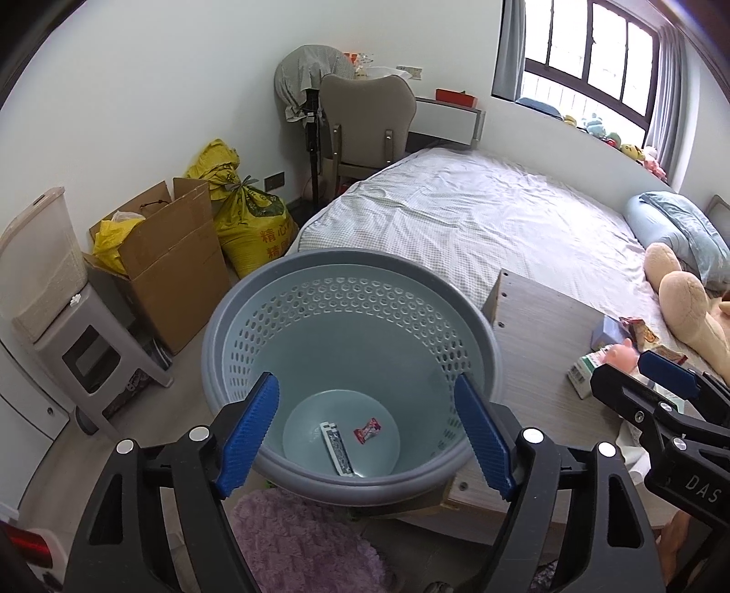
the chair @ (365, 123) camera range = 1.074 m
depth reading for the cardboard box @ (169, 256) = 0.737 m
the wooden board table @ (539, 338) distance to camera = 0.278 m
farther from viewpoint the red candy wrapper @ (367, 429) vs the purple rug @ (297, 543) = the red candy wrapper
closest to lens, the bed @ (479, 219) or the spot at (137, 312) = the bed @ (479, 219)
depth at the spot at (417, 83) = 1.332 m
farther from lens, the spot at (524, 464) or the grey-blue perforated bin @ (351, 319) = the grey-blue perforated bin @ (351, 319)
the grey-white strip wrapper @ (338, 448) distance from viewpoint = 0.386 m
